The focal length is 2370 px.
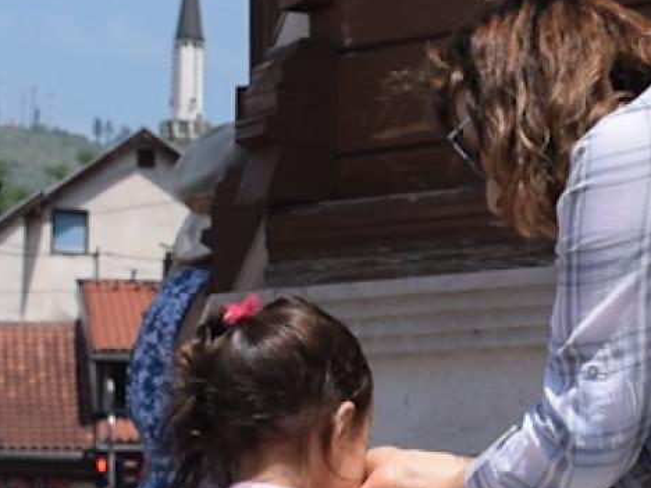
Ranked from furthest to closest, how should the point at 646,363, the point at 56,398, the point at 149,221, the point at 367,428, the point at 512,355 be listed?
the point at 149,221, the point at 56,398, the point at 512,355, the point at 367,428, the point at 646,363

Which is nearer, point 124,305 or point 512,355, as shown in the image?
point 512,355

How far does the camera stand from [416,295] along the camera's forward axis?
15.8 ft

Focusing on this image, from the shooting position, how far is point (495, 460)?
127 inches

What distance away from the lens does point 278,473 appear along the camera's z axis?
11.7 ft

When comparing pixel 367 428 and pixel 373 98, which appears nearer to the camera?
pixel 367 428

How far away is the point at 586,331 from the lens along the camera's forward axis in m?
3.08

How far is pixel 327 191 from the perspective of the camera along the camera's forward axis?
5.38 meters

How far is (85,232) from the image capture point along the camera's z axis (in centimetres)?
7869

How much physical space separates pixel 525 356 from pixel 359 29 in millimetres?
1022

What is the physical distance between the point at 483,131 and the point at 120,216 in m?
75.8

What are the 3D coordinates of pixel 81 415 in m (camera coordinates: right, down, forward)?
(-6.38, 4.47, 61.79)

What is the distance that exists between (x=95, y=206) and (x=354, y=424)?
75.6 meters

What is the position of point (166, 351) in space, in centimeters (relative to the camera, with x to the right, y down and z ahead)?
(-43, 29, 641)

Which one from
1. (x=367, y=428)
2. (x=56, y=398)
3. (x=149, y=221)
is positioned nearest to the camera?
(x=367, y=428)

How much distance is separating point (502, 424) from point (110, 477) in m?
44.0

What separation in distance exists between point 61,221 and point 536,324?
2913 inches

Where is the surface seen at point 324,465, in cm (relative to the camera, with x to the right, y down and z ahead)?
(0, 33, 358)

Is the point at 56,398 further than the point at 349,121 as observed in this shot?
Yes

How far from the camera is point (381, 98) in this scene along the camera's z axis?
17.4 feet

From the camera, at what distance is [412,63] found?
525 centimetres

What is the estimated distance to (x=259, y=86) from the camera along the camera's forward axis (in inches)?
215

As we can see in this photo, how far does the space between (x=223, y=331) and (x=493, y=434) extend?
1.28 metres
